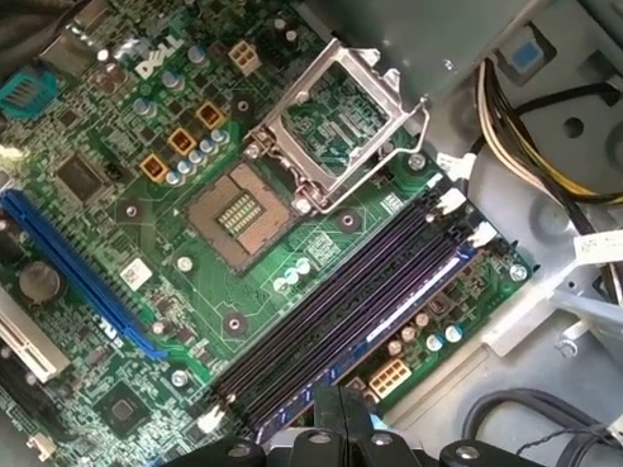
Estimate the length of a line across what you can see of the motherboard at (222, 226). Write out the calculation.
Physical span: about 24.9 cm
Endpoints: (17, 427), (380, 72)
Span in pixels = sqrt((380 - 17)^2 + (427 - 72)^2) = 508 px
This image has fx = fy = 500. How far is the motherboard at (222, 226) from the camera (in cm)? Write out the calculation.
Distance = focal length * physical span / span in pixels = 500 * 24.9 / 508 = 24.5 cm
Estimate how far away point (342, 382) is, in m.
0.240
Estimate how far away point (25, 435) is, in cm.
25.5
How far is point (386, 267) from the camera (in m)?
0.242
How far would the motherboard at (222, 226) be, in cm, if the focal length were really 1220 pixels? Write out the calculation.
Distance = focal length * physical span / span in pixels = 1220 * 24.9 / 508 = 59.8 cm
